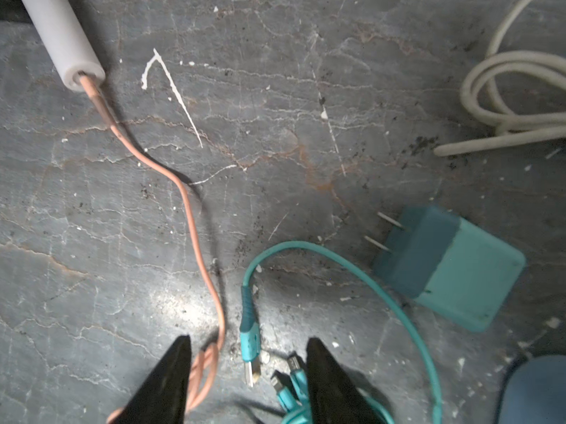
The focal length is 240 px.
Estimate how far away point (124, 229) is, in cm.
15.9
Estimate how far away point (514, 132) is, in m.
0.12
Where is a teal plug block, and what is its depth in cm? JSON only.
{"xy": [448, 265], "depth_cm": 10.6}
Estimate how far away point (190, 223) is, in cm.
15.2
